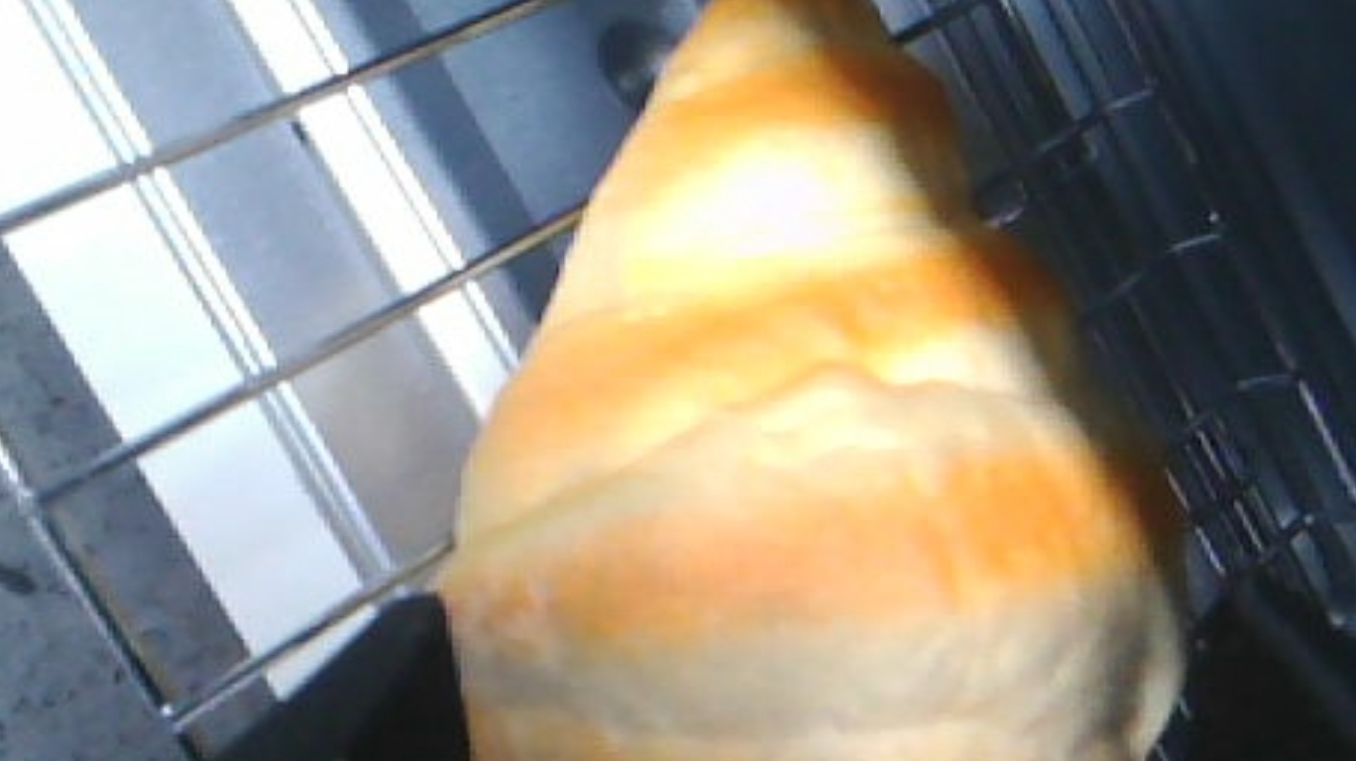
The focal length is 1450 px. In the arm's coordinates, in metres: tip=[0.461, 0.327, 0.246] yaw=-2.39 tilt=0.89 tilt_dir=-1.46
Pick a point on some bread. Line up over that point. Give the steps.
Bread: pixel (816, 625)
Spot straight below the gripper: (852, 694)
Gap right in the picture ~ -0.007 m
Gap up in the picture ~ 0.005 m
Picture right, in the arm's axes = (cos(yaw), sin(yaw)) = (cos(-2.39), sin(-2.39)) = (-0.731, -0.683)
Picture up, in the arm's axes = (-sin(yaw), cos(yaw)) = (0.683, -0.731)
Move = gap right * picture right + gap up * picture up = -0.007 * (-0.731, -0.683) + 0.005 * (0.683, -0.731) = (0.009, 0.001) m
Target = tip + move = (0.461, 0.327) + (0.009, 0.001) = (0.470, 0.328) m
Distance to move = sqrt(0.009**2 + 0.001**2) = 0.009 m
Already lined up (within 0.02 m)? 0.009 < 0.02, so yes
